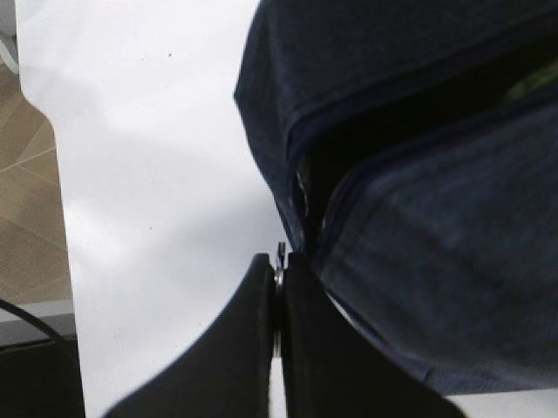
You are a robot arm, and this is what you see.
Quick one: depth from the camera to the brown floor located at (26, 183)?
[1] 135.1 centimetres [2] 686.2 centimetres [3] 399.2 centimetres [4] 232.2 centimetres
[1]
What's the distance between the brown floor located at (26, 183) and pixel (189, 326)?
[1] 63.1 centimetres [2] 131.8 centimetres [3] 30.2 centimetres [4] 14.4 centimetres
[2]
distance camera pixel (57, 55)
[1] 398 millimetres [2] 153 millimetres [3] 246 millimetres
[1]
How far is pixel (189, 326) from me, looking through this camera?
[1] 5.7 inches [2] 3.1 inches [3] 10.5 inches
[3]
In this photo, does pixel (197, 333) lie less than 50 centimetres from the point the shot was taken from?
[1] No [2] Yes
[2]
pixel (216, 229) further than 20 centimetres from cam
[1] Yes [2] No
[1]
